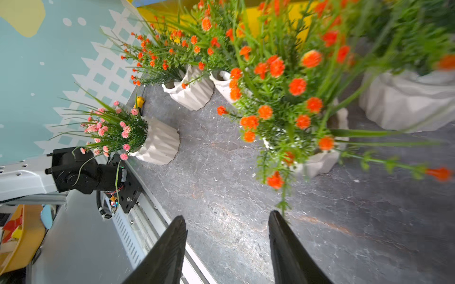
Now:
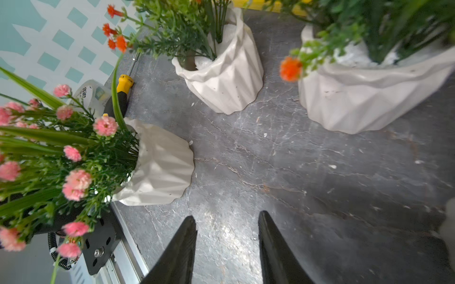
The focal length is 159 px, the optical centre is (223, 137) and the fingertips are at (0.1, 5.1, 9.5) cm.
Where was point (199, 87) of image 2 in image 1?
[175, 96]
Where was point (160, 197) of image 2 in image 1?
[160, 156]
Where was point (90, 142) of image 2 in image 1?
[127, 122]
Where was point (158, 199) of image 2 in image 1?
[160, 157]
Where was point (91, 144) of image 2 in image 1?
[128, 122]
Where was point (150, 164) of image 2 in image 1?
[153, 136]
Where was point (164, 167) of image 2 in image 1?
[161, 139]
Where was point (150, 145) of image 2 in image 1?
[153, 127]
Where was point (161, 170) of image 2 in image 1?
[160, 140]
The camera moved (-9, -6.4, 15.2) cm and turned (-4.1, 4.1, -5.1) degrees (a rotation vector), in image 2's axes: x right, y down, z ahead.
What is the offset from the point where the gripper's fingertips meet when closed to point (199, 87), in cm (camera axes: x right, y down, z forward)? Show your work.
Same point in image 1: (175, 96)
Lens distortion: small
Without the rotation = (175, 96) rotated by (4.1, -4.1, 5.1) degrees = (166, 78)
Shift in x = 166 - 199 = -33 px
Pixels from centre = 166 - 223 = -57 px
Depth = (focal length · move right - pixels from centre · move ahead) / shift = (159 · (-9) - (-57) · 15.2) / (-33) = (-1431 - (-866.4)) / (-33) = -564.6 / (-33) = 17.1 cm
Right of the camera ≈ -2.6 cm
Down from the camera ≈ -5.0 cm
From the fingertips = (right, down, depth) - fingertips = (-2.6, -5.0, 17.1) - (0.1, 5.1, 9.5) = (-2.7, -10.1, 7.6) cm
Would the fingertips close on that exact spot? no
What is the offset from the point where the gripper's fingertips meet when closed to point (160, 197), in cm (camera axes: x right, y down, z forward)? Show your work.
Same point in image 1: (160, 156)
Lens distortion: small
Without the rotation = (160, 156) rotated by (4.1, -4.1, 5.1) degrees = (146, 139)
Shift in y = 139 - 197 = -58 px
Pixels from centre = 139 - 137 = 2 px
Depth = (focal length · move down - pixels from centre · move ahead) / shift = (159 · (-6.4) - 2 · 15.2) / (-58) = (-1017.6 - 30.4) / (-58) = -1048 / (-58) = 18.1 cm
Right of the camera ≈ -7.2 cm
Down from the camera ≈ 6.4 cm
From the fingertips = (right, down, depth) - fingertips = (-7.2, 6.4, 18.1) - (0.1, 5.1, 9.5) = (-7.3, 1.3, 8.6) cm
Would the fingertips close on that exact spot? no
